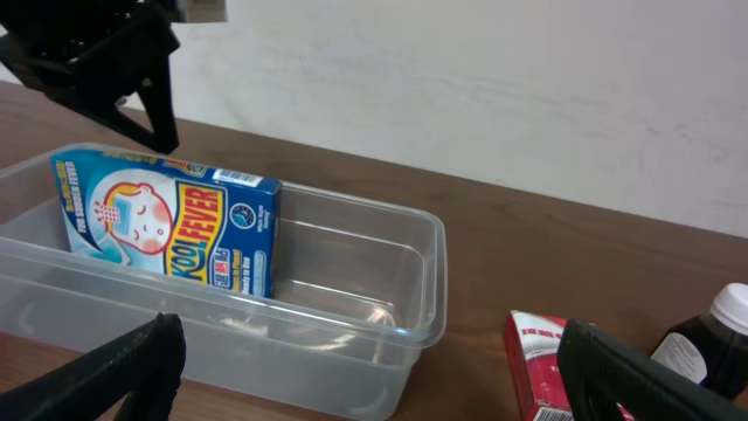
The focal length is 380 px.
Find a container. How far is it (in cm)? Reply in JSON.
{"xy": [316, 350], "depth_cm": 21.8}
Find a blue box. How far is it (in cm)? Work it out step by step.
Pixel: (172, 216)
Endpoints: (59, 197), (274, 239)
Size in pixels = √((274 − 59)² + (239 − 197)²) = 219 px
True size ≈ 17.0 cm
Distance from the camera = focal length × true size / size in pixels = 380 × 17.0 / 219 = 29.5 cm
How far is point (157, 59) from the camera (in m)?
0.23
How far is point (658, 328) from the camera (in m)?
0.37
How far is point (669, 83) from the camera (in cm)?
49.0
